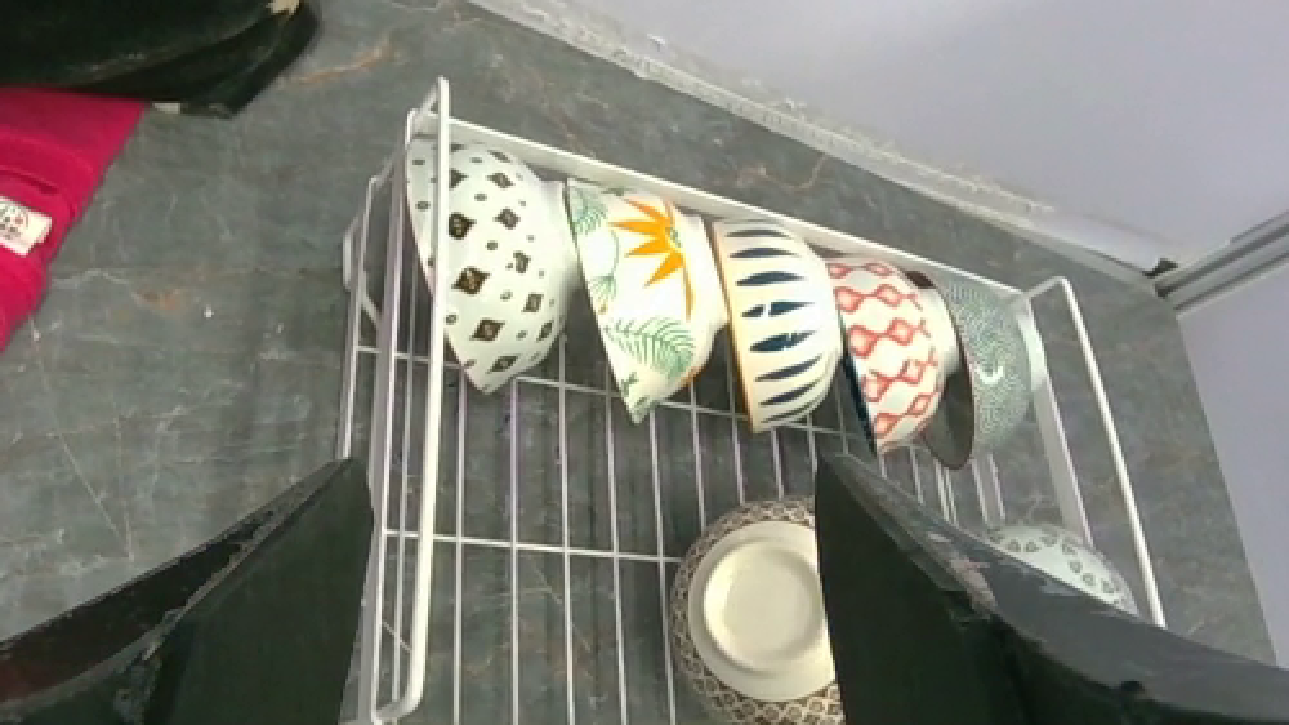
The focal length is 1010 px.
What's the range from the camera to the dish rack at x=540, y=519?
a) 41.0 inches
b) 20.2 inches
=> b
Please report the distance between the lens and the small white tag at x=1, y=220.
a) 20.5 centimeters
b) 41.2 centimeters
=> b
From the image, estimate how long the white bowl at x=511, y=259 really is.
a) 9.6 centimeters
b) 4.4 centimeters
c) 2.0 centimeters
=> a
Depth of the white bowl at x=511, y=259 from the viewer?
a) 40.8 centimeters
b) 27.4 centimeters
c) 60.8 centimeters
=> a
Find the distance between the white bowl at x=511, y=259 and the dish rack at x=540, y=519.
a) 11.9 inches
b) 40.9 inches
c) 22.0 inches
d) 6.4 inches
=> d
